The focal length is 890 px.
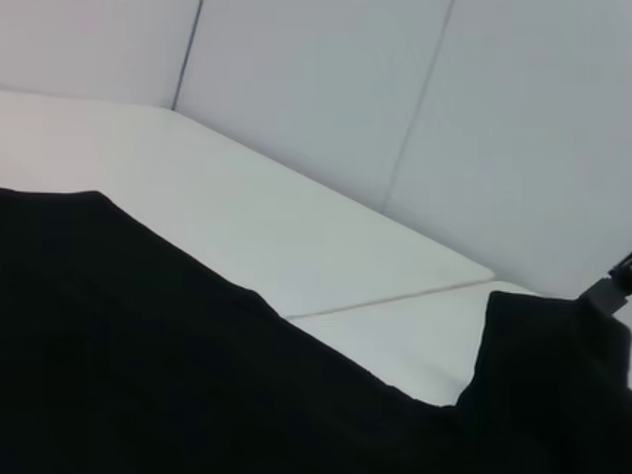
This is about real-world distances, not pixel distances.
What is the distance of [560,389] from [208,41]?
85.0cm

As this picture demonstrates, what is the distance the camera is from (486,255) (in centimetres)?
104.7

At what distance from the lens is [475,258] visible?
1056 mm

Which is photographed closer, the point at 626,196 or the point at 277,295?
the point at 277,295

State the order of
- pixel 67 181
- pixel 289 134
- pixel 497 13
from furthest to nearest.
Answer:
pixel 289 134
pixel 497 13
pixel 67 181

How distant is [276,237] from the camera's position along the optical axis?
89.5 cm

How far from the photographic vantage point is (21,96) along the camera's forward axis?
3.639 ft

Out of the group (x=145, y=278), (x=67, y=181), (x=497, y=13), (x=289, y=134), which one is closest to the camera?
(x=145, y=278)

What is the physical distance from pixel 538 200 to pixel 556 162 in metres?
0.048

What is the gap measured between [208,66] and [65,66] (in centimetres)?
20.4

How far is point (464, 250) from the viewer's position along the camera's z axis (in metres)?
1.063

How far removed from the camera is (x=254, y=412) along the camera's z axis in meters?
0.544

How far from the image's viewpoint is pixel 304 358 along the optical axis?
2.091ft

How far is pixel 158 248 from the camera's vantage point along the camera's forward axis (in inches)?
29.56

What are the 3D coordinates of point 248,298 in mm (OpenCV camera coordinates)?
(-53, 48, 708)

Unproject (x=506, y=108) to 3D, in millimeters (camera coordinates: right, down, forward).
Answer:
(218, -148, 1019)

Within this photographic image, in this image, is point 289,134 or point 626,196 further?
point 289,134

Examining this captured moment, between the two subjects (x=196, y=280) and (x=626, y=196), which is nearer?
(x=196, y=280)

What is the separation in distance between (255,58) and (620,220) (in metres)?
0.538

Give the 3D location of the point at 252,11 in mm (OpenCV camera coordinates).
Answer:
(-86, -308, 1215)

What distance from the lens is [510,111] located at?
3.337 feet

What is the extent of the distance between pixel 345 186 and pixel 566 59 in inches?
12.81

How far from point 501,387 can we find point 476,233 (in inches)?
19.01
